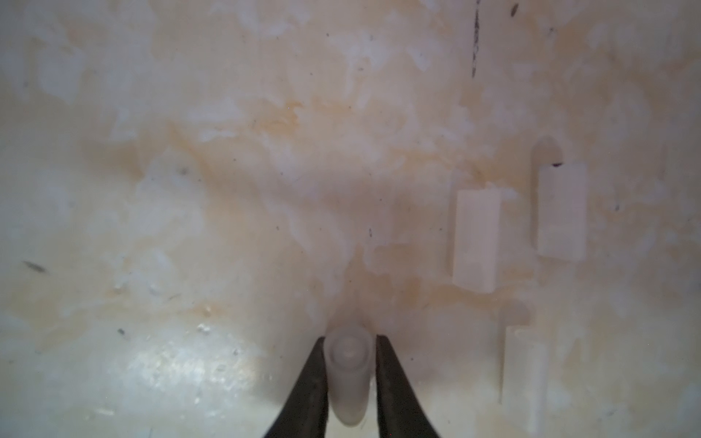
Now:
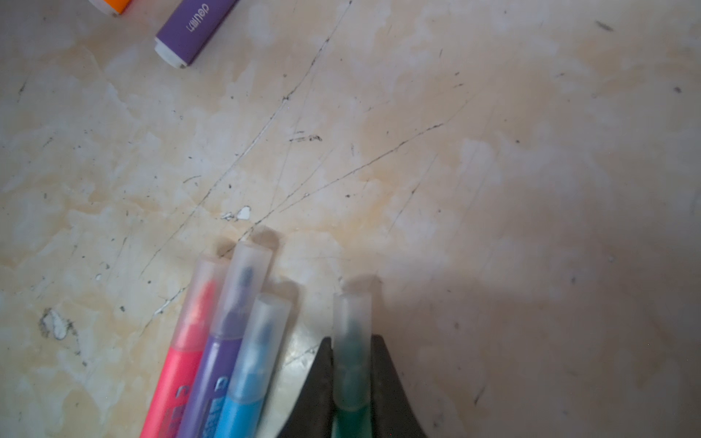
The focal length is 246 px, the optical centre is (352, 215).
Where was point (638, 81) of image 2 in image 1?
[81, 326]
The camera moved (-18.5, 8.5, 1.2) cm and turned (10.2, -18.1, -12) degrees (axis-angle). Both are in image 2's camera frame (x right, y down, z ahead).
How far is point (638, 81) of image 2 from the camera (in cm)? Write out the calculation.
In image 1: (81, 326)
Lens distortion: small, but non-square pixels can throw off triangulation
Depth ≈ 9.6 cm
